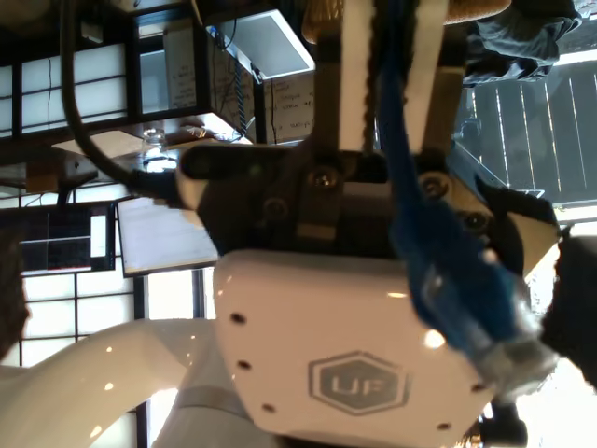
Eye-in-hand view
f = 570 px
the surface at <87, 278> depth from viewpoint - 259 centimeters
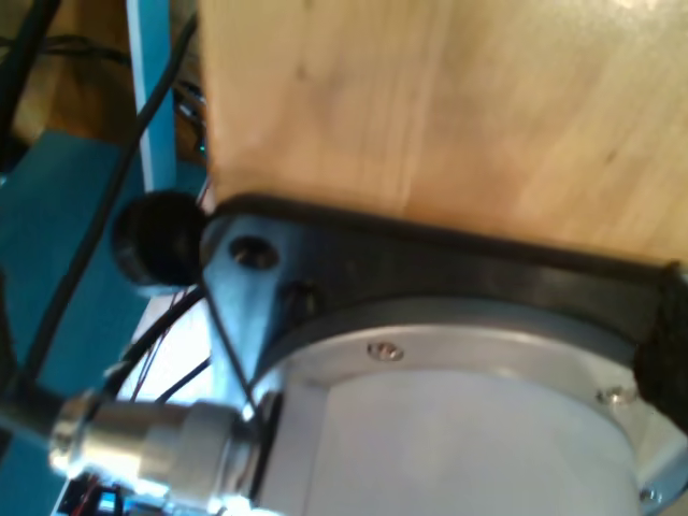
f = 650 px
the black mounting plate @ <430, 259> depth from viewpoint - 14 centimeters
